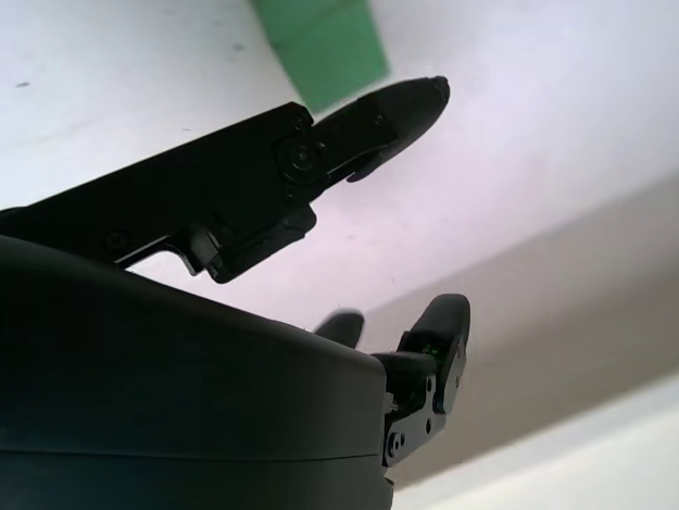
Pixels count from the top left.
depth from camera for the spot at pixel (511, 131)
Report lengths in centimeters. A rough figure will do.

39 cm.

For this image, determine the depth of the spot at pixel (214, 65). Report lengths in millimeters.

237 mm.

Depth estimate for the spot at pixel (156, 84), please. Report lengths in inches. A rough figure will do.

9 in.

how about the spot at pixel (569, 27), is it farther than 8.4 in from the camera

Yes.

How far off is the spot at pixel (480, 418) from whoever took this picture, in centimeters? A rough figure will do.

69 cm.

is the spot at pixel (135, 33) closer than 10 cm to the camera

No.

